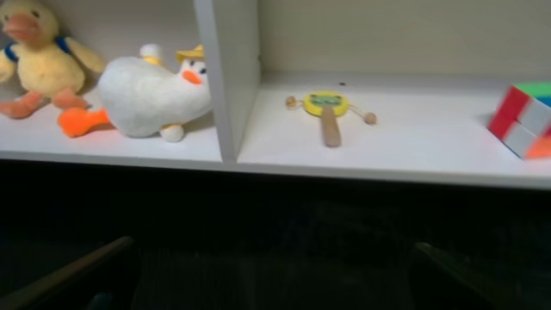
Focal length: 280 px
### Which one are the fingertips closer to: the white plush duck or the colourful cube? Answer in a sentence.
Closer one's the white plush duck.

